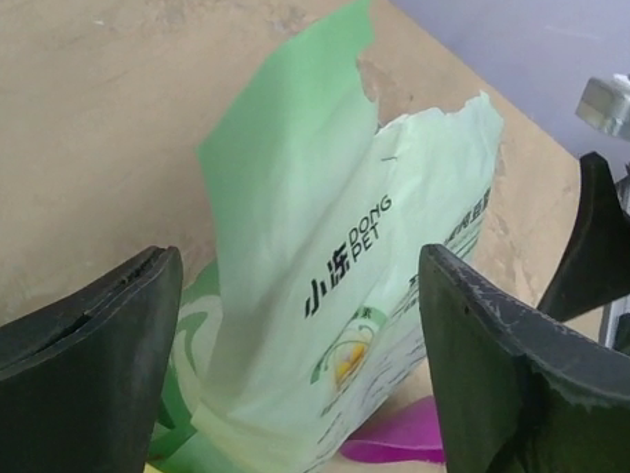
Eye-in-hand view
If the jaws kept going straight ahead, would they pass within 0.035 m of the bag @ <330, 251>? Nope.
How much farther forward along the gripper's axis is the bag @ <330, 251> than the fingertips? 3.8 cm.
